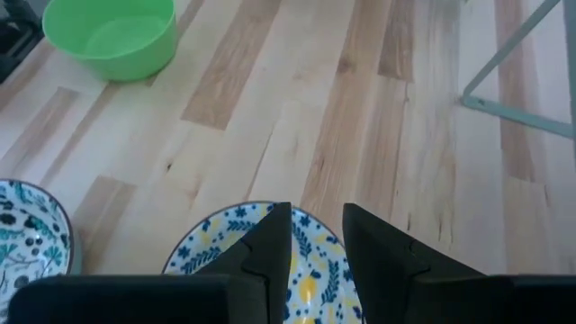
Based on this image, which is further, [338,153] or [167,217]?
[338,153]

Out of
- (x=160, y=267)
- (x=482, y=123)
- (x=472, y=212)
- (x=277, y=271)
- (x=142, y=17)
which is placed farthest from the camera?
(x=142, y=17)

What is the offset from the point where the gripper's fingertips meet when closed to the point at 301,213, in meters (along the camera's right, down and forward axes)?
(-0.002, 0.013, 0.082)

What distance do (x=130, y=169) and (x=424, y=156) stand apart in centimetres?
27.0

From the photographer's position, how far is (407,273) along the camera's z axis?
0.198 ft

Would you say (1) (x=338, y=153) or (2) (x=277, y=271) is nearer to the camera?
(2) (x=277, y=271)

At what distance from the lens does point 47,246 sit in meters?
0.217

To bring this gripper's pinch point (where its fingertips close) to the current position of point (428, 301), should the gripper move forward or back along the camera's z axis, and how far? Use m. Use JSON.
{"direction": "back", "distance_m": 0.056}

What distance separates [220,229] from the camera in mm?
196

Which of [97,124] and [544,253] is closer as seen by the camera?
[544,253]

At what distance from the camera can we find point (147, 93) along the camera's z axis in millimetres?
294

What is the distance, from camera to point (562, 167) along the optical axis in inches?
10.90

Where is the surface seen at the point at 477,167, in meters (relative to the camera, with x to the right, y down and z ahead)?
(0.177, 0.002, 0.274)

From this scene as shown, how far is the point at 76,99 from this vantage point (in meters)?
0.287

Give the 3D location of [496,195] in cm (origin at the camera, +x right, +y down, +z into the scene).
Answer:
(18.7, 2.8, 26.2)

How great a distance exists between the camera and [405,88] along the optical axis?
0.311 metres

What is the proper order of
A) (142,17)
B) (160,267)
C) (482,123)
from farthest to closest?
(142,17) → (482,123) → (160,267)

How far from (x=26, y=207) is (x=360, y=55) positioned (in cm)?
33.2

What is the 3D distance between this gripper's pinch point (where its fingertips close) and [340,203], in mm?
149

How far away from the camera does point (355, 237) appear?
0.297 feet

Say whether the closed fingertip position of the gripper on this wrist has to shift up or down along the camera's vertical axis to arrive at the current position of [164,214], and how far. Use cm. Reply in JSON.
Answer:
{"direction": "down", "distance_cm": 2.3}

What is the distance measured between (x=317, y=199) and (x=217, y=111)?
13.1 cm

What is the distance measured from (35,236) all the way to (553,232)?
41.8 centimetres

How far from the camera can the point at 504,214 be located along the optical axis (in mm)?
255

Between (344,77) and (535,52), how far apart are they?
23.5cm

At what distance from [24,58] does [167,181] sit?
0.719 feet

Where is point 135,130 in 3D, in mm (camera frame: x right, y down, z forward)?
(-145, -32, 275)
